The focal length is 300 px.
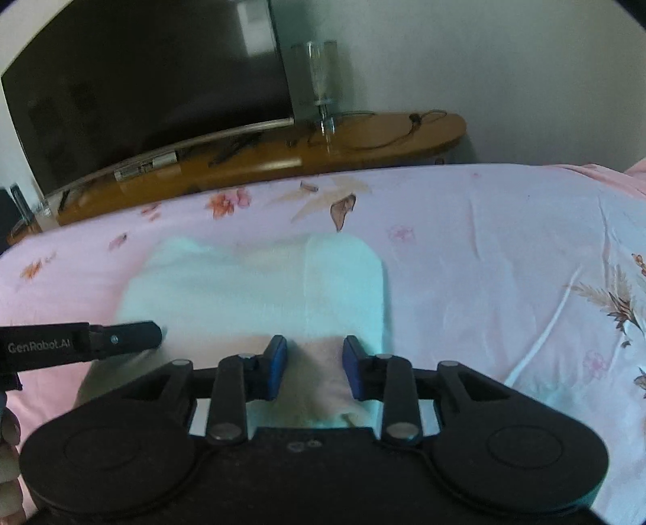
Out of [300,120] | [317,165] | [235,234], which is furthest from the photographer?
[300,120]

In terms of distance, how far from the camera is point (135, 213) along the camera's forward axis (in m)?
0.40

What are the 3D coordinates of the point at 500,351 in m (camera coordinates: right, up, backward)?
(0.119, -0.050, -0.162)

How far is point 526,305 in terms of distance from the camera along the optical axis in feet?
0.60

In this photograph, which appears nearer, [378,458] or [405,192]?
[378,458]

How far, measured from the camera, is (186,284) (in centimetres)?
19.3

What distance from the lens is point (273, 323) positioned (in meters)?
0.16

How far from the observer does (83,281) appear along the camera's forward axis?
28.8cm

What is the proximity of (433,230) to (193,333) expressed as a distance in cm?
21.9

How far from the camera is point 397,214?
0.952ft

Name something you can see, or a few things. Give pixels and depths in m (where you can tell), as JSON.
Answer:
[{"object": "wooden TV stand", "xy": [384, 137], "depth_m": 0.703}, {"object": "dark television", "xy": [141, 93], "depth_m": 0.662}, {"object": "pink floral bedsheet", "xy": [485, 263], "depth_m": 0.222}, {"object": "glass vase", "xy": [323, 81]}, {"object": "small white garment", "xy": [250, 291], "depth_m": 0.182}]

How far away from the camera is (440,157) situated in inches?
26.40

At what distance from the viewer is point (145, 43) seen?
55.4 centimetres

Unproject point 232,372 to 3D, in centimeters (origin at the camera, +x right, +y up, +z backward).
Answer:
(-2.5, -3.0, -8.6)

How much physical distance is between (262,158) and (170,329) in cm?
62.6

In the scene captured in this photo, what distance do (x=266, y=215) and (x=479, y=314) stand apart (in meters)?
0.23

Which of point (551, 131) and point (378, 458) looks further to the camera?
point (551, 131)

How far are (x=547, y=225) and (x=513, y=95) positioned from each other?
90.9 centimetres
